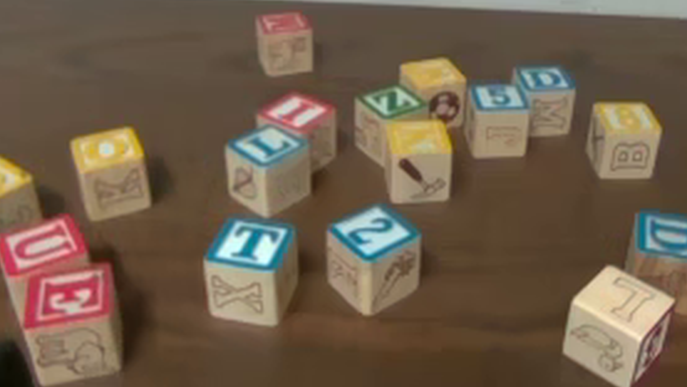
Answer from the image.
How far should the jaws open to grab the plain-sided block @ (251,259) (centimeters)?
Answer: 4 cm
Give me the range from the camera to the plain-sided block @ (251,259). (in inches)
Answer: 13 in
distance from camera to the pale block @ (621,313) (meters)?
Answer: 0.30 m
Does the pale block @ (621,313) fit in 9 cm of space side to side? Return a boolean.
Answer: True
